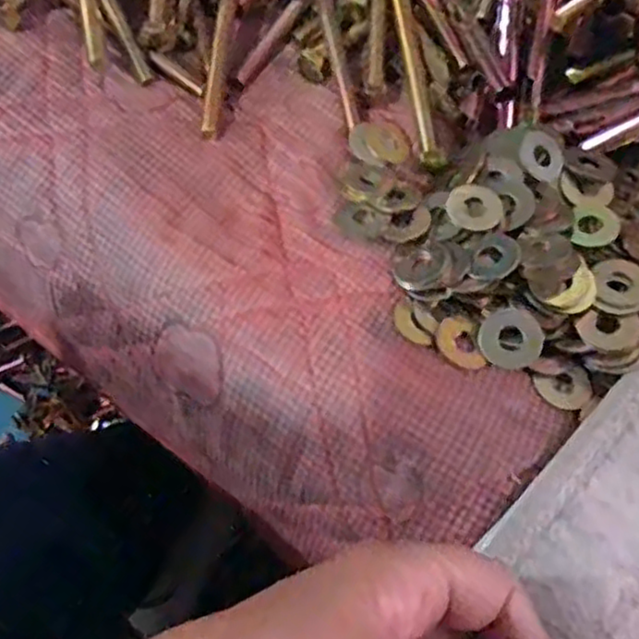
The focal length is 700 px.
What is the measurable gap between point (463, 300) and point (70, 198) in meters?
0.184

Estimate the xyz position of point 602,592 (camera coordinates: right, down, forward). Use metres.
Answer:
(0.098, 0.094, 0.248)

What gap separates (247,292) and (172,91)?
11.9 centimetres

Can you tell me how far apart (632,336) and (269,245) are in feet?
0.515

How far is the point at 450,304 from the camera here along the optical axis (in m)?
0.300

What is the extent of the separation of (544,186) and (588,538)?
0.152m

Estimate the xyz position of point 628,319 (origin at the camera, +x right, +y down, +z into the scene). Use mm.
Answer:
(128, 0, 293)

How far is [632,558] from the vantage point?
0.254m

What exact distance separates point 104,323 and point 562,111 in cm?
25.0

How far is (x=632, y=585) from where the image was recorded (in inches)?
9.83

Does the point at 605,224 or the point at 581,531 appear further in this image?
the point at 605,224

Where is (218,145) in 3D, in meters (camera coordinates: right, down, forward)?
(-0.048, -0.082, 0.325)

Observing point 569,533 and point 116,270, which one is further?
point 116,270

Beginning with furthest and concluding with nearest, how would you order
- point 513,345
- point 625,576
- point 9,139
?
point 9,139 > point 513,345 > point 625,576

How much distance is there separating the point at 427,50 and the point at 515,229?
0.112 meters

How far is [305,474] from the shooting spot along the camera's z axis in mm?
287

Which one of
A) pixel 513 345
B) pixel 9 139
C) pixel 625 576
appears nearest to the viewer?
pixel 625 576

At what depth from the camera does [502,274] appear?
29.6cm

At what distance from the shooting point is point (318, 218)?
31.4 cm

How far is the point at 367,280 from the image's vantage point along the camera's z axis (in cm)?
30.1

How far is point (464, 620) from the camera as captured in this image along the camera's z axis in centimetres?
21.0

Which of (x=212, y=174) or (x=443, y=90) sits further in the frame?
(x=443, y=90)

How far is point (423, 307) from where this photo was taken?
0.980ft
